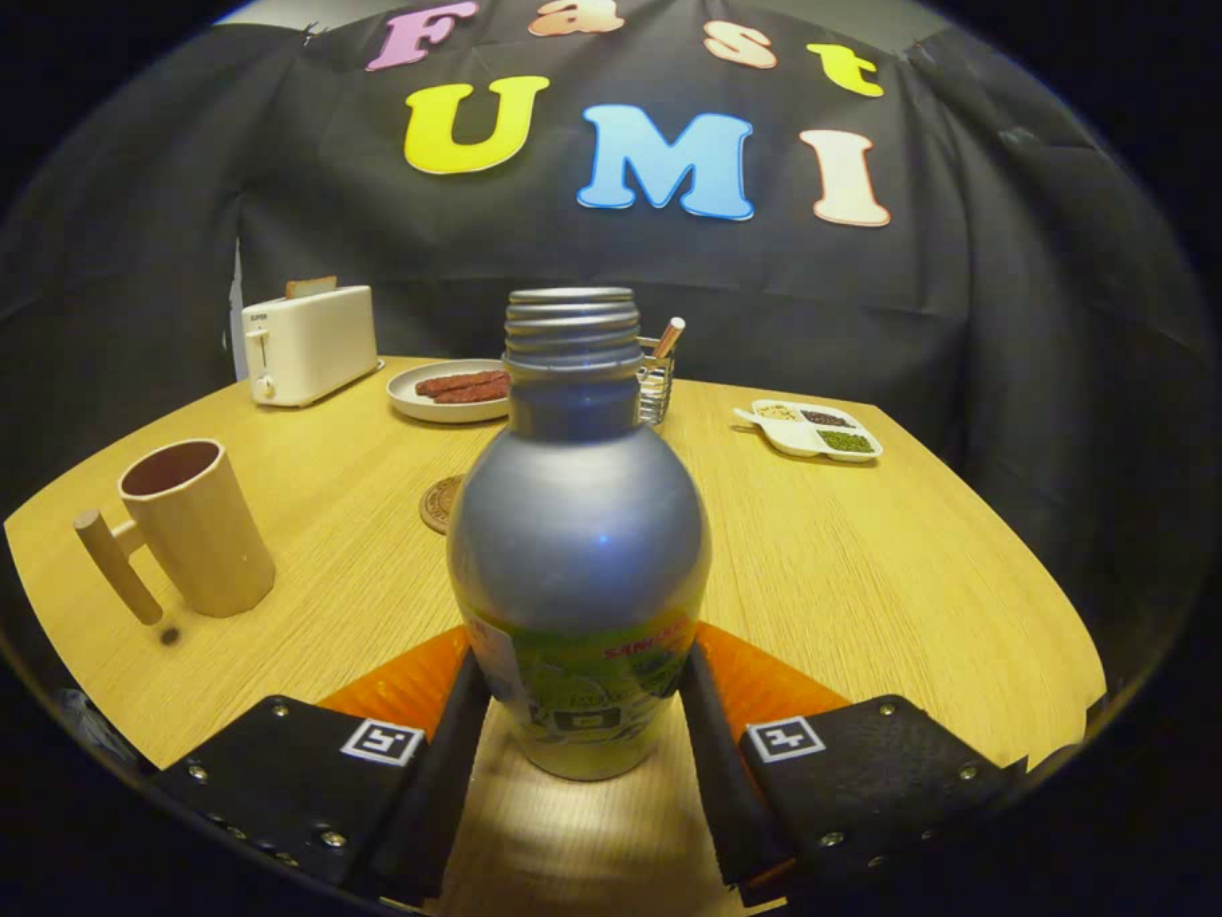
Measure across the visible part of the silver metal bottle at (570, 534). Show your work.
Real span ≈ 5.4 cm
Endpoints: (448, 534), (705, 534)
Span in pixels = 705 - 448 = 257 px
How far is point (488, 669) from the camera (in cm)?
10.0
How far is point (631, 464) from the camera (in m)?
0.085
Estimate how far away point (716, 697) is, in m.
0.089
